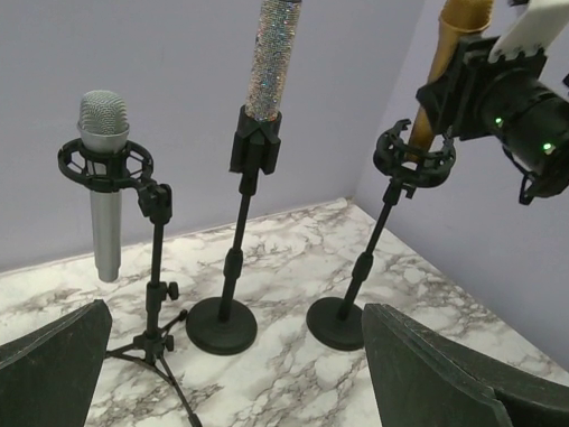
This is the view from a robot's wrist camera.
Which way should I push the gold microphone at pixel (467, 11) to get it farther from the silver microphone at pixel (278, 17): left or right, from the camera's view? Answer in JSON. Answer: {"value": "right"}
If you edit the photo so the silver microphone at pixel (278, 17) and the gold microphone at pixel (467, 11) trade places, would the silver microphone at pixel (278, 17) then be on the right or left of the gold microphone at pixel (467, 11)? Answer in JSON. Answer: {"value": "right"}
